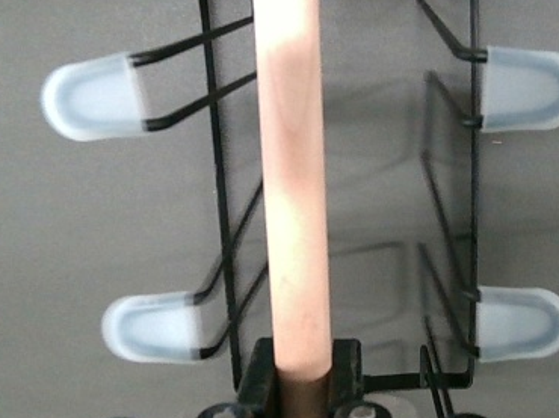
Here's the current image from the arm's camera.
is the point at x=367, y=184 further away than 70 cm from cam no
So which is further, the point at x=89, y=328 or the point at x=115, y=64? The point at x=89, y=328 lies farther out.
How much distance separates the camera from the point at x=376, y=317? The camera is 32.2 cm from the point at x=376, y=317.
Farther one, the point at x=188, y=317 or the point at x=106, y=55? Probably the point at x=106, y=55.
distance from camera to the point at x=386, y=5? Around 27.6 cm.
